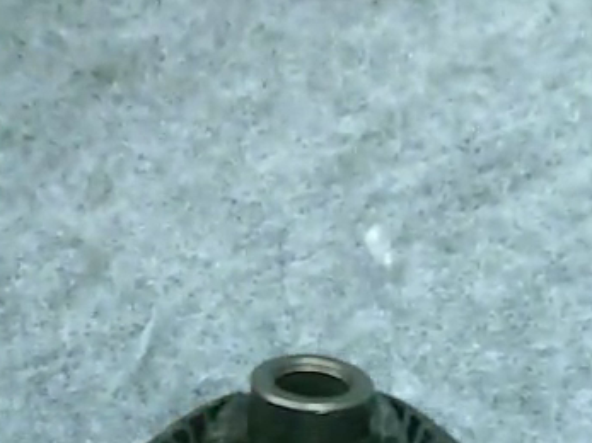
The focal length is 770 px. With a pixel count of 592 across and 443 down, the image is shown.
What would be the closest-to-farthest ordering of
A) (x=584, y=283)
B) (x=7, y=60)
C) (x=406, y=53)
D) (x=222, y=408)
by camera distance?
(x=222, y=408) → (x=584, y=283) → (x=406, y=53) → (x=7, y=60)

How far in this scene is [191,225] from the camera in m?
0.174

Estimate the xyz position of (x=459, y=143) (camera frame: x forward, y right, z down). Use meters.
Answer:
(0.165, 0.035, -0.017)

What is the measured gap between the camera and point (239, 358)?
0.537ft

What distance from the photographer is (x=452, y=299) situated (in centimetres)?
15.6

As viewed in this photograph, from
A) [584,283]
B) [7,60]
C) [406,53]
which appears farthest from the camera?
[7,60]

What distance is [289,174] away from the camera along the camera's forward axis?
0.172 m

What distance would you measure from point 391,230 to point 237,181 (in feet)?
0.120

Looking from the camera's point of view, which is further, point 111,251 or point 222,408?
point 111,251

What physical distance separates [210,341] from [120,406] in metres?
0.024

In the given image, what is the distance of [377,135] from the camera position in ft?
0.555

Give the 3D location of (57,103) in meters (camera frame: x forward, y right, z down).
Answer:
(0.190, -0.057, -0.028)

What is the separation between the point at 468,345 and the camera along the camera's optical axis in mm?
153

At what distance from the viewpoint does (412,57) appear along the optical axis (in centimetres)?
17.2

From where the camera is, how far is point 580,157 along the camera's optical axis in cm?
15.8

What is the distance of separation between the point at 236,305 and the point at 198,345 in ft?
0.038

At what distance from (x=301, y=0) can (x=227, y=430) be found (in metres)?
0.110

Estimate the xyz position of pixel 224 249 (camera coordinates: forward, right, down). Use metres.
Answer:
(0.171, -0.016, 0.006)

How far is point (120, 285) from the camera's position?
17.5 centimetres

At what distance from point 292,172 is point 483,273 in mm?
47

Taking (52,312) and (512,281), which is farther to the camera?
(52,312)

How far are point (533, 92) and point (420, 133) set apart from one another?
25mm
